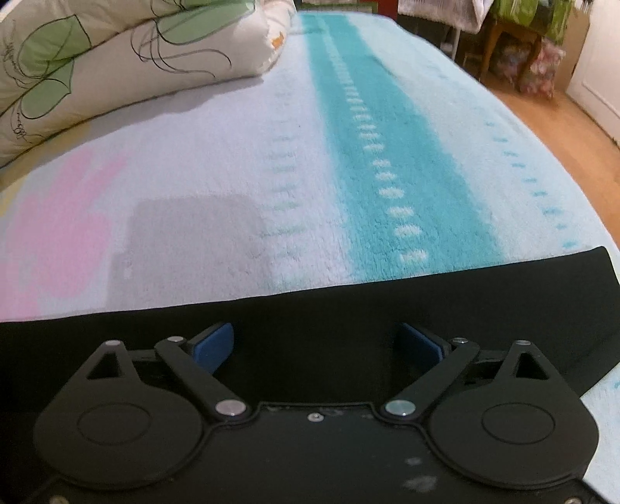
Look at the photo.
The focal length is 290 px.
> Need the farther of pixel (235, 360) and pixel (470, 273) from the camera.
pixel (470, 273)
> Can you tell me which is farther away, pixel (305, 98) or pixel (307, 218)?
pixel (305, 98)
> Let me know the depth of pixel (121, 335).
12.3 centimeters
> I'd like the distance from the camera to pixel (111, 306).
14.0 centimeters
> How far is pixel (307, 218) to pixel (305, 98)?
15.5 centimeters
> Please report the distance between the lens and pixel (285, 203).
17.9 centimeters
